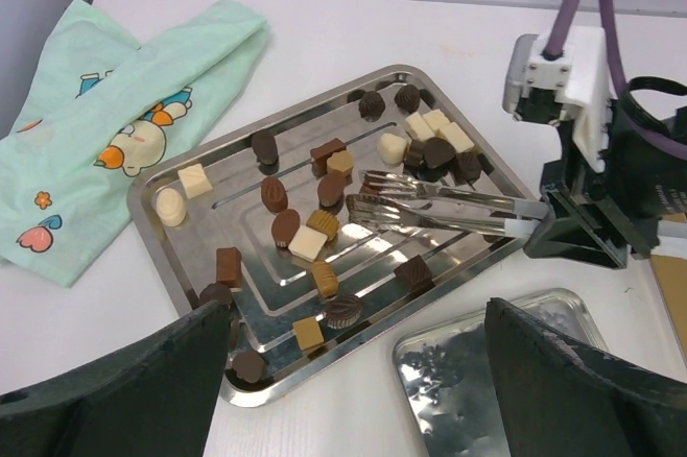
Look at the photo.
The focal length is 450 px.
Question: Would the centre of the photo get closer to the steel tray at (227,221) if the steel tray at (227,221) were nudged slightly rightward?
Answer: Yes

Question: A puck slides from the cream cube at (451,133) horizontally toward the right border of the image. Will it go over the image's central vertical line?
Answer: No

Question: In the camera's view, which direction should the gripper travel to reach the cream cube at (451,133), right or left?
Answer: Right

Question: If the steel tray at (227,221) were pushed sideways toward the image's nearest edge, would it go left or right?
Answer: Left

